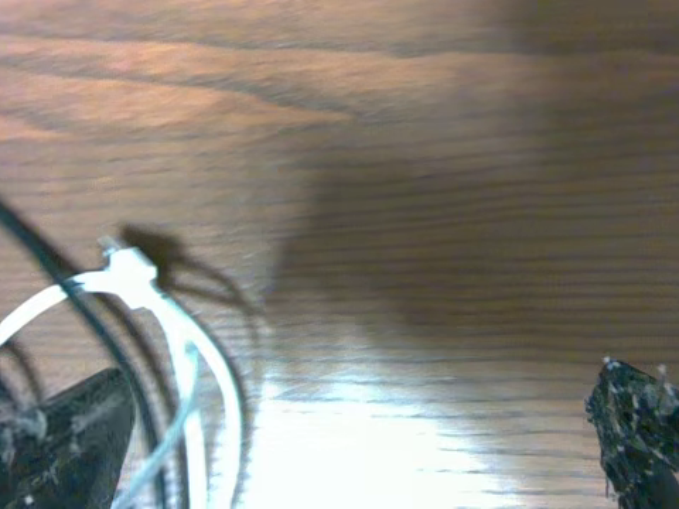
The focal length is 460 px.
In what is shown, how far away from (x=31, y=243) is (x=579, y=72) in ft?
0.63

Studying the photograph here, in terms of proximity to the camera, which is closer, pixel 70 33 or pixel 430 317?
pixel 430 317

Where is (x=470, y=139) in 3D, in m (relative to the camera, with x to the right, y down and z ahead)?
(0.041, -0.036, 0.142)

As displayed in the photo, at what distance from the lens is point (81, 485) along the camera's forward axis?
0.264 ft

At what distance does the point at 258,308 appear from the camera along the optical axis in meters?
0.15

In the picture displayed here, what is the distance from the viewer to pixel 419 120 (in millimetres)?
145

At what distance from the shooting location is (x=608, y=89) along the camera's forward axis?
13.6cm

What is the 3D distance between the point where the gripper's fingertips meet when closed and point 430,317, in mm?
54

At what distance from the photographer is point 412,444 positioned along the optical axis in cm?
13.9

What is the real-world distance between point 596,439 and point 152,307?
0.473 ft

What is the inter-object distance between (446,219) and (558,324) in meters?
0.04

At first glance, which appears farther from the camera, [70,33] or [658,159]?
[70,33]

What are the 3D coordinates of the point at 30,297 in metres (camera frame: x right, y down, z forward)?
(-0.109, 0.015, 0.165)

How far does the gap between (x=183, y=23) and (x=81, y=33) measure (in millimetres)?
40

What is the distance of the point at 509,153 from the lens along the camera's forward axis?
14.0 centimetres

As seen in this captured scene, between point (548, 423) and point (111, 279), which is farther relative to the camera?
point (111, 279)

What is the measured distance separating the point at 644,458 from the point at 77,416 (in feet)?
0.32

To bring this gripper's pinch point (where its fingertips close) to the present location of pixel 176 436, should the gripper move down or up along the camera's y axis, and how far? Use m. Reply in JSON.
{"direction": "down", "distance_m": 0.025}

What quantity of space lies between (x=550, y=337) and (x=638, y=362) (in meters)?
0.03

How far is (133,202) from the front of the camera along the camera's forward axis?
6.30 inches

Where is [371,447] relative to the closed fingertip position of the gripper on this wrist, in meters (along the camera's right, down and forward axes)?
(0.007, 0.025, 0.046)

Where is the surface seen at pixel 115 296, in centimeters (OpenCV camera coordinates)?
(-7.7, 1.4, 15.9)

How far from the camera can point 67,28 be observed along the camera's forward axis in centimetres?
16.9

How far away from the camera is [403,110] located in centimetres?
14.6

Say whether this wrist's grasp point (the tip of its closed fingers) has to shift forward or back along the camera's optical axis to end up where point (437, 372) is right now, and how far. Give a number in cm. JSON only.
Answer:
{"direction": "forward", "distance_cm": 4.4}
